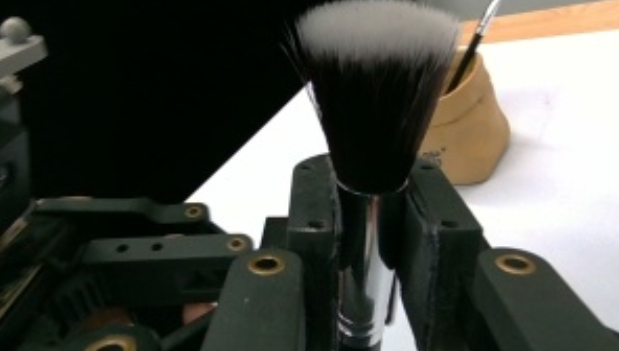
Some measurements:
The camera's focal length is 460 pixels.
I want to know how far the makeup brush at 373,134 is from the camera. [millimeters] 77 mm
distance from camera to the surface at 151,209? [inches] 6.0 in
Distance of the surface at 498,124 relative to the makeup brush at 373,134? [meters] 0.266 m
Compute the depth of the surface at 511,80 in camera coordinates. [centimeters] 39.2 cm
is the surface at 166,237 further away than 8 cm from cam yes
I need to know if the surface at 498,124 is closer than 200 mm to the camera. no
